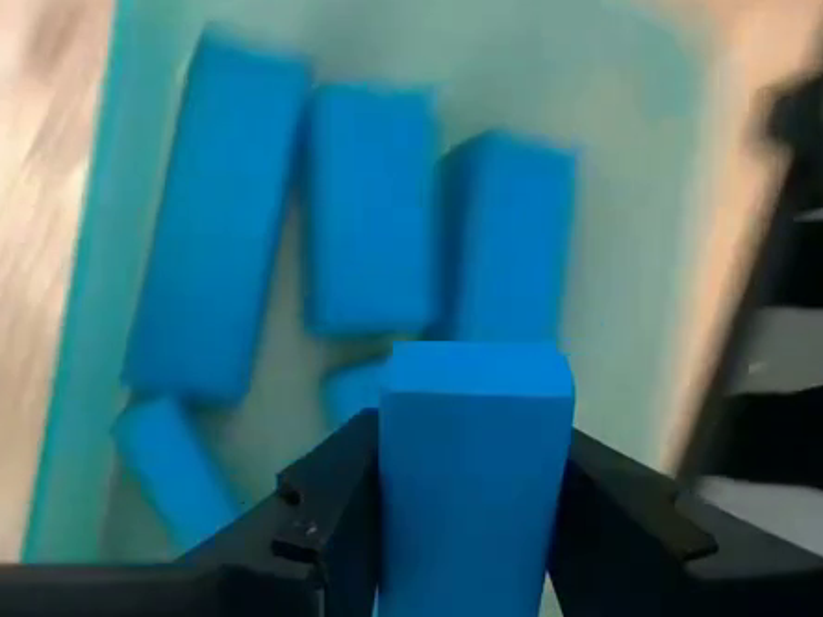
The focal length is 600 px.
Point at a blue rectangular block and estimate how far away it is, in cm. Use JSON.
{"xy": [510, 176], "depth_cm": 16.5}
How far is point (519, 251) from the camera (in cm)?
16.8
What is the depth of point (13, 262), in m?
0.150
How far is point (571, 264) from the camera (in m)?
0.206
